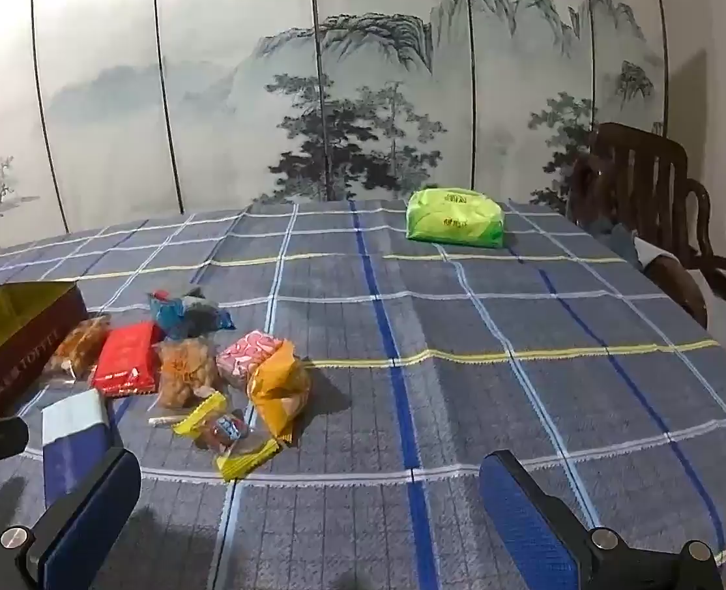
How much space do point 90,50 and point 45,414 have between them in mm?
1326

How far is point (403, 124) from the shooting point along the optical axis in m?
1.187

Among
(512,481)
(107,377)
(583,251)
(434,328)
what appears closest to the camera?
(512,481)

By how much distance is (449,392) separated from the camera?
28.1 cm

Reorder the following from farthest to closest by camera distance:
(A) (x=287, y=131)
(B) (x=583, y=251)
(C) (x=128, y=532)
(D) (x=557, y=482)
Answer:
(A) (x=287, y=131), (B) (x=583, y=251), (D) (x=557, y=482), (C) (x=128, y=532)

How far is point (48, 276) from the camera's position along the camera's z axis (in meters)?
0.508

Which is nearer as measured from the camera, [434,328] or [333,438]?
[333,438]

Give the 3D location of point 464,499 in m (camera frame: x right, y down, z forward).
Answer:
(0.061, 0.112, 0.200)

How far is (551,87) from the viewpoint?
117.0 cm

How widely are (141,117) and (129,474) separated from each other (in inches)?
52.65

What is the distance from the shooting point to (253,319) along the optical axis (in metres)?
0.374

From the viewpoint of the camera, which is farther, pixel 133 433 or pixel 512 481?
pixel 133 433

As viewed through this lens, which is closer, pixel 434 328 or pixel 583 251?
pixel 434 328

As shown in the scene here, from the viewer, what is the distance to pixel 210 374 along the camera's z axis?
11.01 inches

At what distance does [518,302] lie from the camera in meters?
0.404

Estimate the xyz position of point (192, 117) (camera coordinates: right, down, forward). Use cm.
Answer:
(-51.3, -57.6, 109.7)

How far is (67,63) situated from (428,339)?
1.462 meters

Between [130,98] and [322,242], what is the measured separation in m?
1.013

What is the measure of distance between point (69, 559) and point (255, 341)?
24.7 cm

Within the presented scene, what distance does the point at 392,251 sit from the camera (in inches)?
20.53

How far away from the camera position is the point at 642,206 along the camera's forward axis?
122.0cm

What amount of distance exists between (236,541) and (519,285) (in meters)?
0.389

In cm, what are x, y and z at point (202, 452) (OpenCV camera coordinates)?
(-10.1, 10.0, 22.8)
